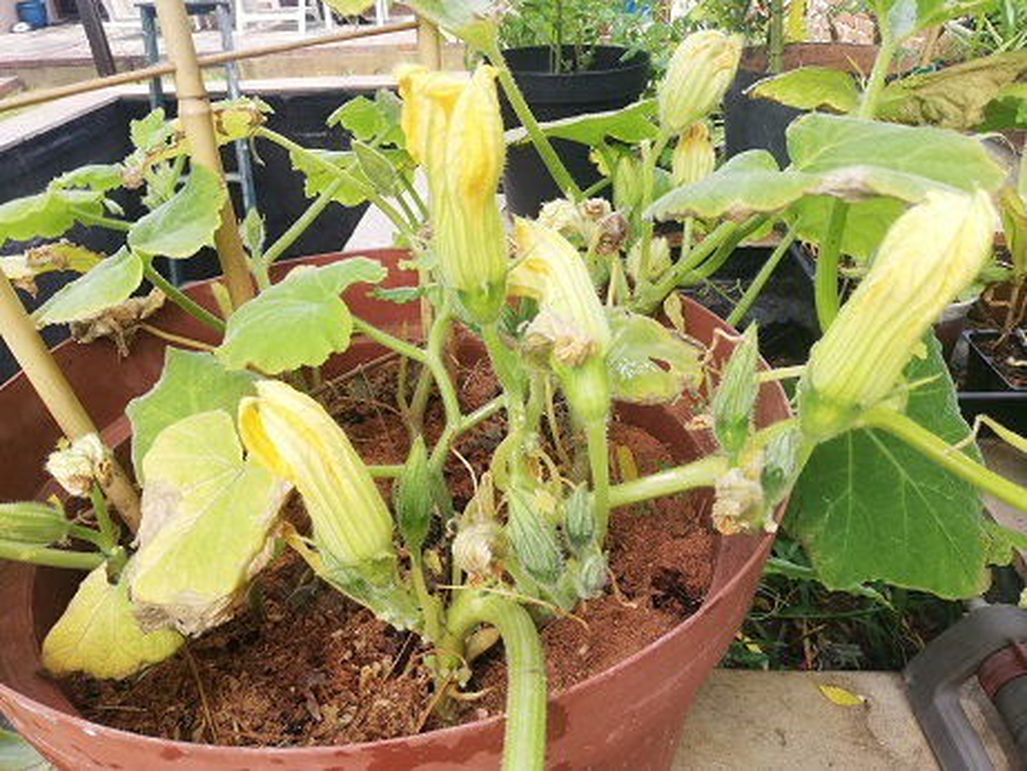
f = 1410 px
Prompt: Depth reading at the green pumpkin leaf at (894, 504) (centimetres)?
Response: From the lens, the green pumpkin leaf at (894, 504) is about 86.2 centimeters away.

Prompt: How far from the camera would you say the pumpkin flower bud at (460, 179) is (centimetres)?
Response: The pumpkin flower bud at (460, 179) has a depth from the camera of 64.5 centimeters.

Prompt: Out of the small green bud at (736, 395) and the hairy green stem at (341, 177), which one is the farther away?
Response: Of the small green bud at (736, 395) and the hairy green stem at (341, 177), the one with the larger depth is the hairy green stem.

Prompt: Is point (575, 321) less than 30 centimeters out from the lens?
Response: no

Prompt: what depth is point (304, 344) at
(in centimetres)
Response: In camera coordinates, point (304, 344) has a depth of 79.1 centimeters.

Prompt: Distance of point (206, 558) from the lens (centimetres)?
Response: The distance between the lens and point (206, 558) is 70.0 centimeters.

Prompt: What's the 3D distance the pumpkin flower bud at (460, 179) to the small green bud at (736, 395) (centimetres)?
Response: The vector from the pumpkin flower bud at (460, 179) to the small green bud at (736, 395) has a length of 17.9 centimeters.

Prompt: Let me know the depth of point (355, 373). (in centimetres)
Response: The distance between the lens and point (355, 373) is 97.1 centimeters.

